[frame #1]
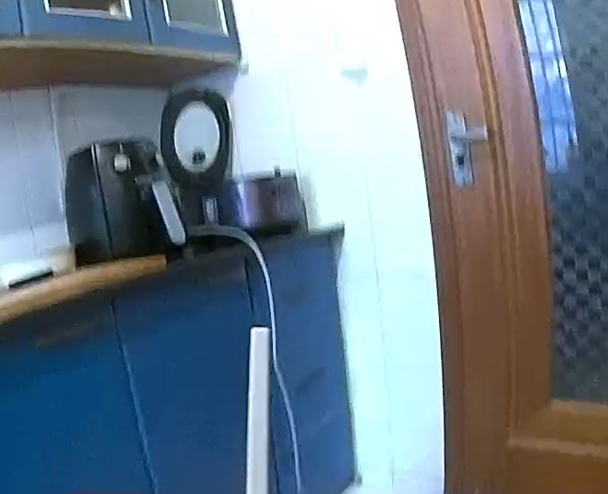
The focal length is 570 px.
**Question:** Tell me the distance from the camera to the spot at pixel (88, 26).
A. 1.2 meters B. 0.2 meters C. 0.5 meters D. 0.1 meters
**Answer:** A

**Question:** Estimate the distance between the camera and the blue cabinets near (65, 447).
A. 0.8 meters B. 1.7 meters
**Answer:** A

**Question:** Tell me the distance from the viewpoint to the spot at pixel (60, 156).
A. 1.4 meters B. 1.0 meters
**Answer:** A

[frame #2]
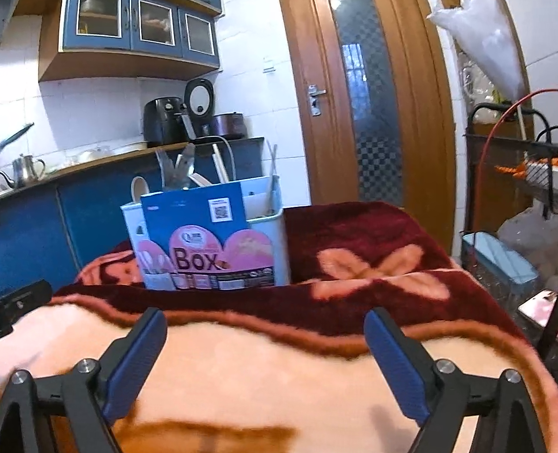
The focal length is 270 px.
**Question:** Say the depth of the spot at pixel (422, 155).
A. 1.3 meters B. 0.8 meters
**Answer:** A

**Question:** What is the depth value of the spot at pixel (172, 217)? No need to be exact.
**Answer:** 0.3 meters

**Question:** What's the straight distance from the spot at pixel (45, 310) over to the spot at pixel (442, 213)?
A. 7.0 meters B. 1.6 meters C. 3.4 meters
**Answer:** B

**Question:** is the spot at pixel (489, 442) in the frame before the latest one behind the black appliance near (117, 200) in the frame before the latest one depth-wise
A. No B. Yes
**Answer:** B

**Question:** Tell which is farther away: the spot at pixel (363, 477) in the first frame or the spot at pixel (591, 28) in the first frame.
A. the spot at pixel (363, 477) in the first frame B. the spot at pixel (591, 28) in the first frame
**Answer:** A

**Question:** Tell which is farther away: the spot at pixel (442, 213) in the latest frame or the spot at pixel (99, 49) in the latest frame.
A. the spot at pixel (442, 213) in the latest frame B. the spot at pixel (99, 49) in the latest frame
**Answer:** A

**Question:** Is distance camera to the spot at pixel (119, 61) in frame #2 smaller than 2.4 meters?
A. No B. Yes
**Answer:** B

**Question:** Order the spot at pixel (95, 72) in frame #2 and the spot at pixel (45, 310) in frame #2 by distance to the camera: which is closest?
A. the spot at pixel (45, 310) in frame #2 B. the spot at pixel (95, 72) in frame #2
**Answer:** A

